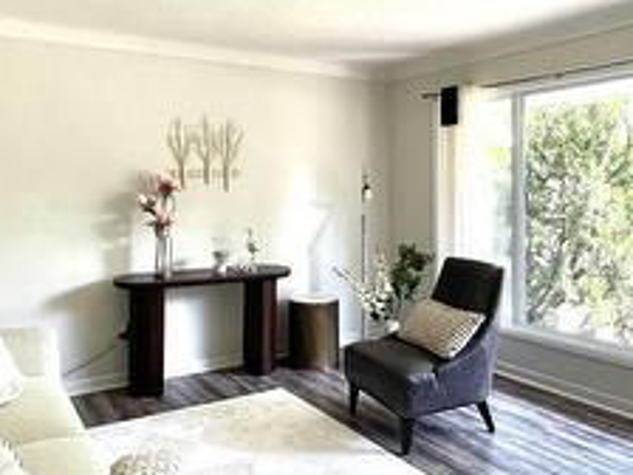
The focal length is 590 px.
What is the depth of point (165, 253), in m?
3.991
